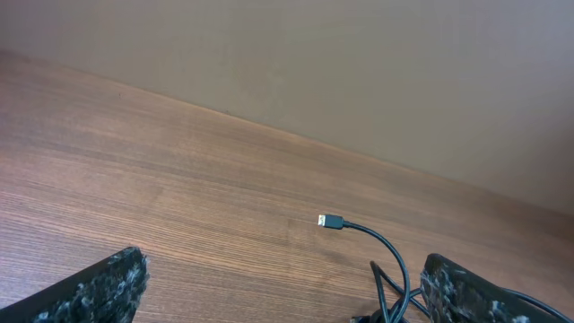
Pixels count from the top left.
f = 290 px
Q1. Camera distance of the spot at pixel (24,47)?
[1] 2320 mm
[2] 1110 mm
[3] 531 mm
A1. 3

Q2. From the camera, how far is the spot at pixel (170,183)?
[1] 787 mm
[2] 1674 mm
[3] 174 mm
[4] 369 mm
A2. 4

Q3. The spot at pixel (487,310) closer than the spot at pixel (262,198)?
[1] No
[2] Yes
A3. 2

